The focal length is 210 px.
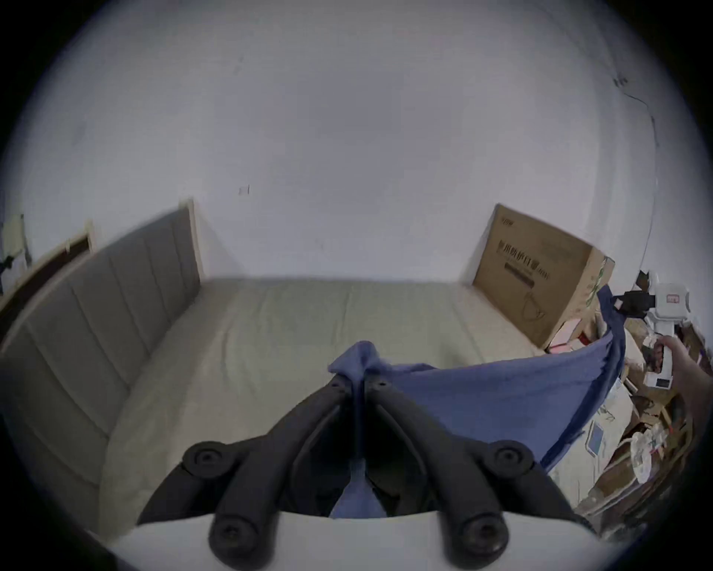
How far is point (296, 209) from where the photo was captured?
0.83 metres

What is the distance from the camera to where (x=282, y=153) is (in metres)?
0.70

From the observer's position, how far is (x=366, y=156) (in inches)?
30.09

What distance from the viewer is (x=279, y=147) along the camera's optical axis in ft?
2.25

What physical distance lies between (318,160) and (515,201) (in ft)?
3.61

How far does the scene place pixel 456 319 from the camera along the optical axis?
81.8 cm

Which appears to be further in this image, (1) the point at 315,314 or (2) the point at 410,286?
(2) the point at 410,286

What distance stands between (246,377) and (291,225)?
635 mm

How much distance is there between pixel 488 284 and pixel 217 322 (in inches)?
51.84

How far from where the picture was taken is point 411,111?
676mm

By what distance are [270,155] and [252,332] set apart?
2.219ft

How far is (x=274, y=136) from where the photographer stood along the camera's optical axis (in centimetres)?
66.0

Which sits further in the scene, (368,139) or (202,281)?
(202,281)

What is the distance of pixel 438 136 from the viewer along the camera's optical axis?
74.5cm

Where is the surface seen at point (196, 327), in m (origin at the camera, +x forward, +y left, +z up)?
(0.587, 0.554, -0.141)

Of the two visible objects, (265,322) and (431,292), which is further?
(431,292)

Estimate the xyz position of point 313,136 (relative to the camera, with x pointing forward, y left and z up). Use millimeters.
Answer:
(691, 171, 591)
